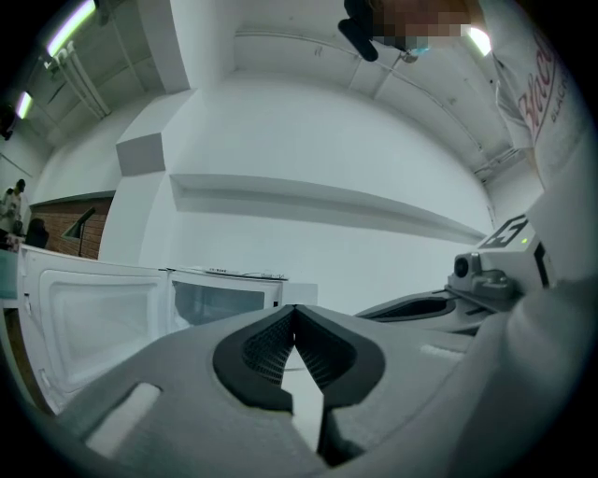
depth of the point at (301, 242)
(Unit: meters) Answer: 0.775 m.
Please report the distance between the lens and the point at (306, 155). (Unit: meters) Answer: 0.731 m.
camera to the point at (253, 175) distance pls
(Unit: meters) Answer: 0.645 m.
